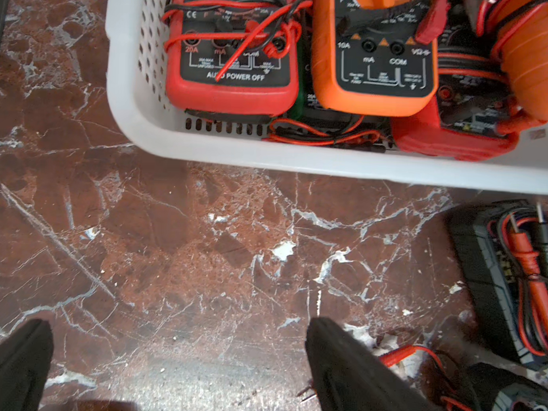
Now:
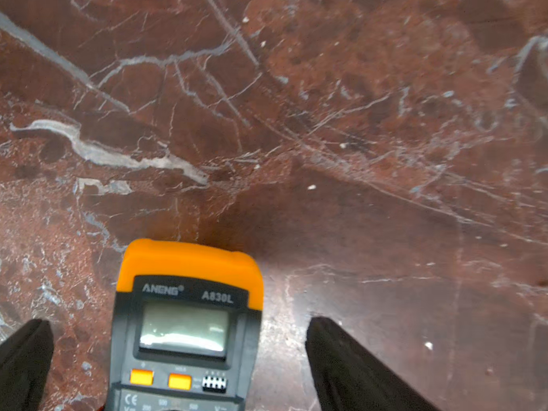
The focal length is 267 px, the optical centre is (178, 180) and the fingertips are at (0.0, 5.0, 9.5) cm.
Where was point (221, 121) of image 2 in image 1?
[98, 340]
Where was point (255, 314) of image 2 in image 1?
out of view
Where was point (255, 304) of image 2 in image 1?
out of view
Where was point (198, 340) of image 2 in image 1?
out of view
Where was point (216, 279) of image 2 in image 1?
out of view
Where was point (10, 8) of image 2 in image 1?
out of view
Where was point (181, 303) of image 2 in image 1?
out of view
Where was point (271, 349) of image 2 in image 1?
out of view
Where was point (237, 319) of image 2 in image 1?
out of view
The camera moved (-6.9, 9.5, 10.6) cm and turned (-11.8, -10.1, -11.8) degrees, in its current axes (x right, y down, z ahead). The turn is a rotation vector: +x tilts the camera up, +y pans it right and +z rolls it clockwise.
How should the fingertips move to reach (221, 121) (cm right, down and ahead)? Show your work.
Match in image 1: (98, 340)
Lens distortion: small, but non-square pixels can throw off triangulation
Depth ≈ 14.9 cm
Right of the camera ≈ 2.4 cm
Down from the camera ≈ -3.1 cm
From the fingertips = (right, down, depth) - fingertips = (2.4, -3.1, 14.9) - (0.0, 5.0, 9.5) = (2.4, -8.1, 5.4) cm
Would the fingertips close on that exact spot? no
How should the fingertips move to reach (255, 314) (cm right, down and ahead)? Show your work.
Match in image 1: out of view, so can't triangulate
Depth ≈ 12.1 cm
Right of the camera ≈ 3.5 cm
Down from the camera ≈ 5.7 cm
From the fingertips = (right, down, depth) - fingertips = (3.5, 5.7, 12.1) - (0.0, 5.0, 9.5) = (3.5, 0.7, 2.6) cm
Would the fingertips close on that exact spot? no
